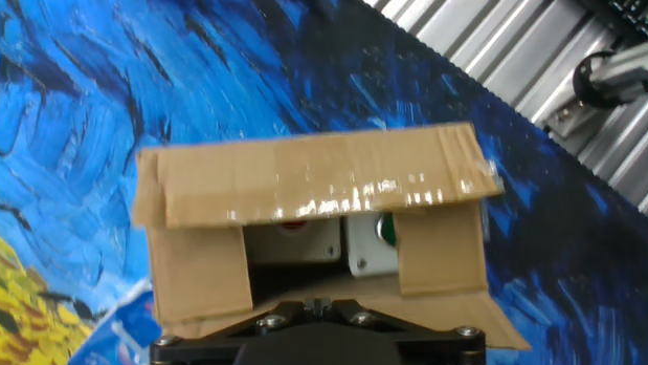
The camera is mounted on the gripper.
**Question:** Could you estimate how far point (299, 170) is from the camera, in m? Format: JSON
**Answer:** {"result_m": 0.28}

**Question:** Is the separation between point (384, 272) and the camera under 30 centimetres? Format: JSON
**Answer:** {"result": false}

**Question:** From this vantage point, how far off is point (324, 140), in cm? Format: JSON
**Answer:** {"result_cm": 29}

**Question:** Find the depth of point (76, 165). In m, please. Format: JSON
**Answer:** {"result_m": 0.41}

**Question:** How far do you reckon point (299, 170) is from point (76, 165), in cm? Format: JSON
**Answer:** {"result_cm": 24}

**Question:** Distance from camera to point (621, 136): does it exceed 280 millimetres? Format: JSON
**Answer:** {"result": true}

